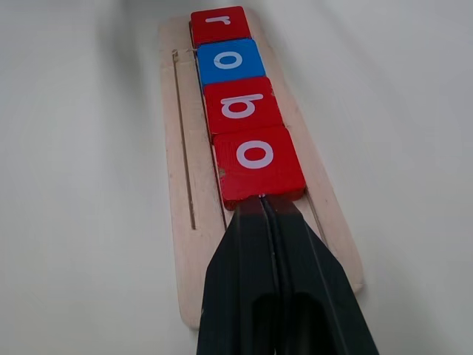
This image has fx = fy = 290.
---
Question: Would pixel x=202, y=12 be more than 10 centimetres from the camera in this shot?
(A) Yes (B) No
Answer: A

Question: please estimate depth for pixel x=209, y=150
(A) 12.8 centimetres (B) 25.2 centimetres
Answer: A

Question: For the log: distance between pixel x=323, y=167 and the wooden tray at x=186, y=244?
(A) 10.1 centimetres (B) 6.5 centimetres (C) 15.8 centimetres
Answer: B

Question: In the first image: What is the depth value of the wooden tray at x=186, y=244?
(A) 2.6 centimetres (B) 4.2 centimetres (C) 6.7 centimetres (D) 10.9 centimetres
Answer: D

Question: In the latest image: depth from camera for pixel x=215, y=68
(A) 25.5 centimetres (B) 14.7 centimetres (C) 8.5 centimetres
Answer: B

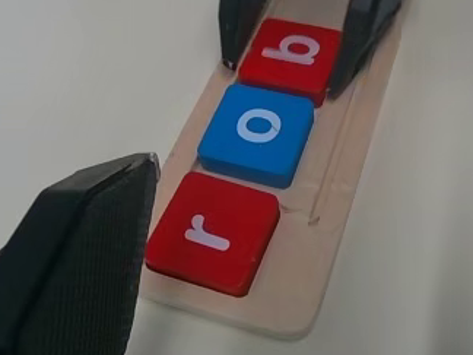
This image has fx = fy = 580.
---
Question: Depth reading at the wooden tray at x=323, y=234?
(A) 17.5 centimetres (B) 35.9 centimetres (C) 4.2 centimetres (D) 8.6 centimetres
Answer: A

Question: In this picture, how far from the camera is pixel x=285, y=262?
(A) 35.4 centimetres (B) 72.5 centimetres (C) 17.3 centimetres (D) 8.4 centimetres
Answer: C

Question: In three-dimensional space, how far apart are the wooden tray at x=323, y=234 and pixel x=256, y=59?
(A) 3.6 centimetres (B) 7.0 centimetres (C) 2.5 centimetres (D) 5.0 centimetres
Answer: B

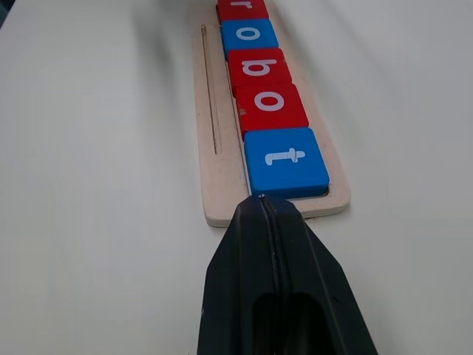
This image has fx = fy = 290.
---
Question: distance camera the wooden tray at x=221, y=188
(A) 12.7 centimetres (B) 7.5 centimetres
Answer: A

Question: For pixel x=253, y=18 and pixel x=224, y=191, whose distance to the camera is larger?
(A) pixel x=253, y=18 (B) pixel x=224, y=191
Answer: A

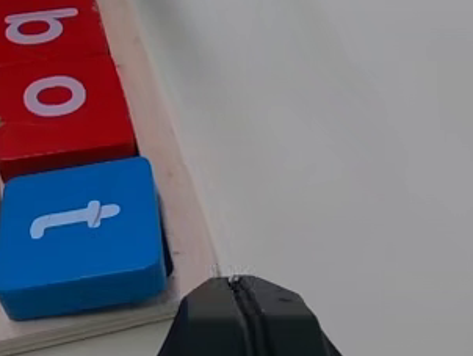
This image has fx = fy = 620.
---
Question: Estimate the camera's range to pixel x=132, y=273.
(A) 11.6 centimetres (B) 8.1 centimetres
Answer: A

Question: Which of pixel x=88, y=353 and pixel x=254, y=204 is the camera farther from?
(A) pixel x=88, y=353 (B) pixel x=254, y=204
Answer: B

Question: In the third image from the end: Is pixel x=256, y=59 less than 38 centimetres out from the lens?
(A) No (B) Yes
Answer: B

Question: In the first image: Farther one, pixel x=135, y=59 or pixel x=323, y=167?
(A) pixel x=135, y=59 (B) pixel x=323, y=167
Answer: A

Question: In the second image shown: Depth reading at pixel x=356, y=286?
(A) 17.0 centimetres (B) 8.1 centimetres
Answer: A

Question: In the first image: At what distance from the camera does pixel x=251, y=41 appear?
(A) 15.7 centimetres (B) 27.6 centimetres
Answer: A

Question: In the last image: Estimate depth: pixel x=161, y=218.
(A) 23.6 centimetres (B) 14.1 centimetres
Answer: B

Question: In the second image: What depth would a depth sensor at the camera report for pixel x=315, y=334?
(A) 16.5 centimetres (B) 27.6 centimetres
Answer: A

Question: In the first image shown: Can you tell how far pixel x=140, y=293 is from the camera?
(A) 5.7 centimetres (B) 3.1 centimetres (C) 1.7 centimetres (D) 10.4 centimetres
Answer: D

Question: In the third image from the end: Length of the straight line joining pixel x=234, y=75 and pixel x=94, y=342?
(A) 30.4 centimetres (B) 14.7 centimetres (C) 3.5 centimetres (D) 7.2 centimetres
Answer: B

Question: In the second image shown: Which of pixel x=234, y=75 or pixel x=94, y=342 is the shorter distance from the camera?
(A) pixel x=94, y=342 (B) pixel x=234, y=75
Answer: A

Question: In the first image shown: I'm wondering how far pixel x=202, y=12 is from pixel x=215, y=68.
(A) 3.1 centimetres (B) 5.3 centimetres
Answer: B

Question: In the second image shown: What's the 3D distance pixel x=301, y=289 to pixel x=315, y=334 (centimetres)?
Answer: 1.3 centimetres

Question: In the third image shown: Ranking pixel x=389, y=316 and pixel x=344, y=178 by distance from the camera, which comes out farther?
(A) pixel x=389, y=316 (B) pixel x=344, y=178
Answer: B

